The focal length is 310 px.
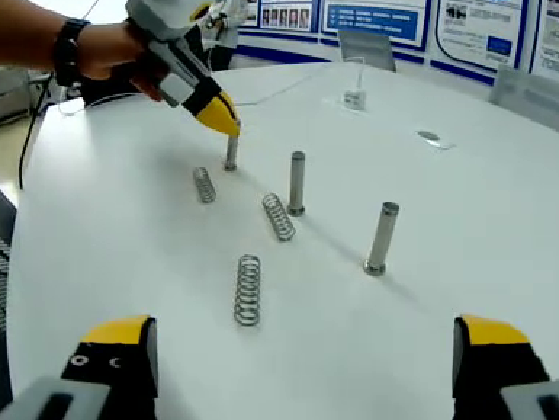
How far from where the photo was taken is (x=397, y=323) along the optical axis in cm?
17.9

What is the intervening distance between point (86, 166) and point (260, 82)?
0.527 metres

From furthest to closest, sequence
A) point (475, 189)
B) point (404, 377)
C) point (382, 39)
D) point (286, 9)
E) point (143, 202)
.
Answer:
point (286, 9), point (382, 39), point (475, 189), point (143, 202), point (404, 377)

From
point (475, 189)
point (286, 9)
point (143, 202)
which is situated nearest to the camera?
point (143, 202)

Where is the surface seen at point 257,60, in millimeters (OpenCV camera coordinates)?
(-318, -1960, 3693)

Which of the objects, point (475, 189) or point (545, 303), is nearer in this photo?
point (545, 303)

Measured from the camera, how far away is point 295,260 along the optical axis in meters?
0.229

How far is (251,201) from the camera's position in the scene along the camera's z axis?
0.293 metres

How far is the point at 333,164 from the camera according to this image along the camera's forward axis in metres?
0.364

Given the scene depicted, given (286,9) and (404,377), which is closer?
(404,377)

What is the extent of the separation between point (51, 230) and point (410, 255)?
12.95 inches

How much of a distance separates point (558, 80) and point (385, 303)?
2.063 meters

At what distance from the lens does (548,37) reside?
1.089 meters

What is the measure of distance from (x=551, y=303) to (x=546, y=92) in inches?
34.12

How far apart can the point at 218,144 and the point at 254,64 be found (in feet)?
12.654

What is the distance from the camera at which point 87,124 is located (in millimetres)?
483

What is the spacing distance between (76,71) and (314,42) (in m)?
3.058

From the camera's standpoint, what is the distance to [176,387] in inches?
5.56

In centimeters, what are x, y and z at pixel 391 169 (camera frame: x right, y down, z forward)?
(13.8, -4.9, 35.7)

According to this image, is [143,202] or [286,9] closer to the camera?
[143,202]

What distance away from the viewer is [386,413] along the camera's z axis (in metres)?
0.129

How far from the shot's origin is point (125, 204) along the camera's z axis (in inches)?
11.09

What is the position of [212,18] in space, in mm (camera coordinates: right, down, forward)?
(-604, -1596, 2180)
